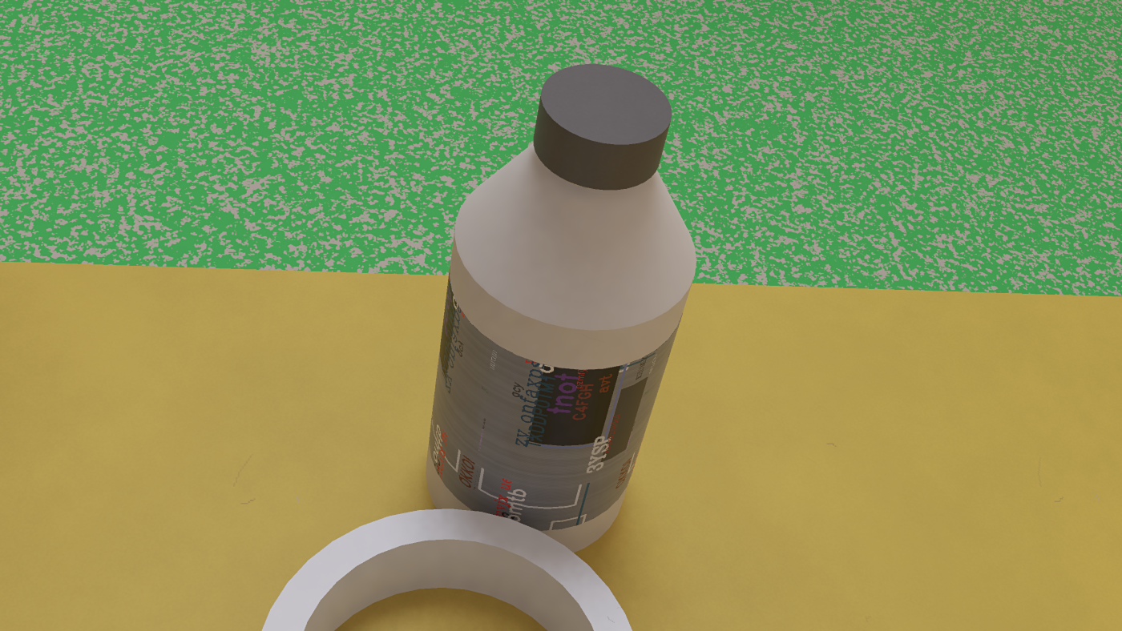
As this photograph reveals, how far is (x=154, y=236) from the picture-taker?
1587 millimetres

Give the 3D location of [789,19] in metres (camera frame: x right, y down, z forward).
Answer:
(0.407, -0.527, 2.203)

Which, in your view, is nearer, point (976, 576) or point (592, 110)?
point (592, 110)

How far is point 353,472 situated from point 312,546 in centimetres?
2.8

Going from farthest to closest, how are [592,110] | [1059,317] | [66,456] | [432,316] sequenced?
[1059,317], [432,316], [66,456], [592,110]

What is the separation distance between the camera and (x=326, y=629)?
0.33 m

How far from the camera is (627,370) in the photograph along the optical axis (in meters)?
0.30

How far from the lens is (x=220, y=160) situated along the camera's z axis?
1709mm

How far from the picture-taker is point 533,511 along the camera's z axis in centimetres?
33.9

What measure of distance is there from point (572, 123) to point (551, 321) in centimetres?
4.6

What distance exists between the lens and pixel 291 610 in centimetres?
30.7

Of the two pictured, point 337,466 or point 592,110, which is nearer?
point 592,110

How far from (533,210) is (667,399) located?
0.14 metres

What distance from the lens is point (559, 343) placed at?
0.957ft

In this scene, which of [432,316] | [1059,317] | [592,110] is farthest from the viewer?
[1059,317]

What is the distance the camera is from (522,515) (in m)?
0.34

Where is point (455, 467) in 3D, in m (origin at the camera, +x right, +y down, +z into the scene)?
(-0.029, 0.042, 0.342)

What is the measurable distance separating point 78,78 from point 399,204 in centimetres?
51.8

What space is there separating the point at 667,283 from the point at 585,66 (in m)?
0.06

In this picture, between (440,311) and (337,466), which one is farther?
(440,311)

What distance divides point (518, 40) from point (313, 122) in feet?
1.34

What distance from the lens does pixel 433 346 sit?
40.8 centimetres

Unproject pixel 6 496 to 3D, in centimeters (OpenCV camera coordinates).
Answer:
(-15.5, 5.0, 34.5)
